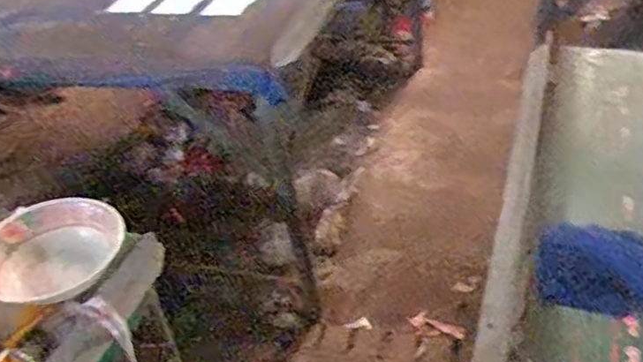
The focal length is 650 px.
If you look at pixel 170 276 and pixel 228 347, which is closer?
pixel 228 347

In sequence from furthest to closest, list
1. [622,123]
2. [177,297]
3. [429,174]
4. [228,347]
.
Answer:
[429,174] > [177,297] > [228,347] > [622,123]

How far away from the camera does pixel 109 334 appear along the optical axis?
0.898 m

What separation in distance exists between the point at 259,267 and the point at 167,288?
13.80 inches

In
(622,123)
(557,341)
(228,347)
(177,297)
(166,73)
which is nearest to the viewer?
(557,341)

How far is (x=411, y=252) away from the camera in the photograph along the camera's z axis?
2.471 m

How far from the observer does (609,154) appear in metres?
1.164

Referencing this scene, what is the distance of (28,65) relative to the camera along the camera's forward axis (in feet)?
6.395

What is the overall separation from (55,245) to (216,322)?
137.3 cm

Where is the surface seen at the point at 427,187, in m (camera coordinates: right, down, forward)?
(0.444, 0.028, 2.706)

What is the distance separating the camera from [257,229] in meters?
2.592

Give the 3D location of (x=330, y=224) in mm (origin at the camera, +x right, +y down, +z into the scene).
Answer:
(36, 166, 2484)

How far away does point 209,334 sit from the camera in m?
2.282

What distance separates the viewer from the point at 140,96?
9.205ft

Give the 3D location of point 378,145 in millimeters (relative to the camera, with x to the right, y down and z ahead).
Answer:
(253, -158, 2880)

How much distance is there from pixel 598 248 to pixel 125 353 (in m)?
0.690

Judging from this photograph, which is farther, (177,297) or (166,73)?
(177,297)

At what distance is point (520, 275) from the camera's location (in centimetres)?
97.2

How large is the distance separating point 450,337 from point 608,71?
0.957 metres

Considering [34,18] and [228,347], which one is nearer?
[34,18]

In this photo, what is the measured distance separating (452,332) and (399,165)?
96.0cm

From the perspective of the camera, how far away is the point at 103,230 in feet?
3.303

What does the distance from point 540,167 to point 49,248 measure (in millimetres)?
849
